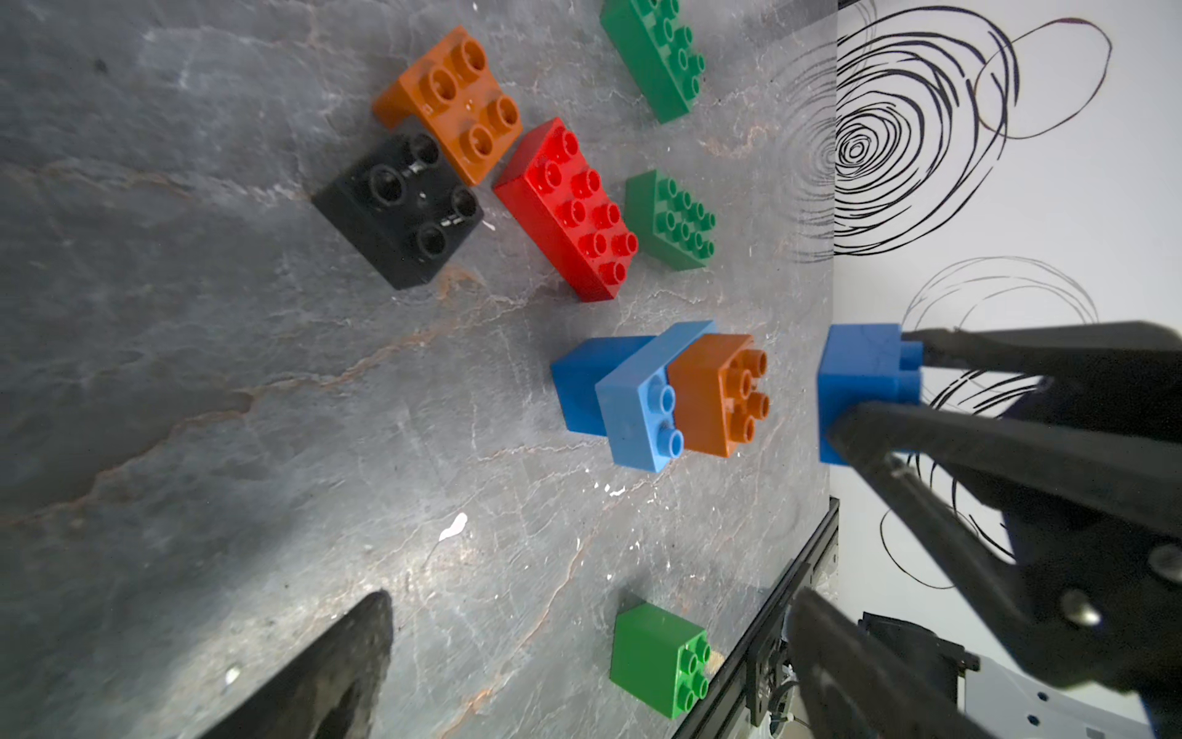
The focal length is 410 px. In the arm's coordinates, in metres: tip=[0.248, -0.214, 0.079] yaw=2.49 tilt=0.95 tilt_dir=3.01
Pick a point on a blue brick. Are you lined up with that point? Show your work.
Blue brick: at (859, 378)
Going straight down, the gripper lands at: (425, 525)
Gap right in the image ≈ 0.065 m
Gap up in the image ≈ 0.048 m
Image right, in the arm's axes = (cos(yaw), sin(yaw)) = (cos(2.49), sin(2.49)) = (-0.795, 0.606)
Image up, in the arm's axes = (-sin(yaw), cos(yaw)) = (-0.606, -0.795)
Move = gap right × image right + gap up × image up = 0.065 × (-0.795, 0.606) + 0.048 × (-0.606, -0.795) = (-0.081, 0.001) m
New position = tip + move = (0.248, -0.214) + (-0.081, 0.001) = (0.167, -0.213) m
Distance to move = √((-0.081)² + 0.001²) = 0.081 m
Lined up (within 0.02 m)? 0.081 ≥ 0.02, so no
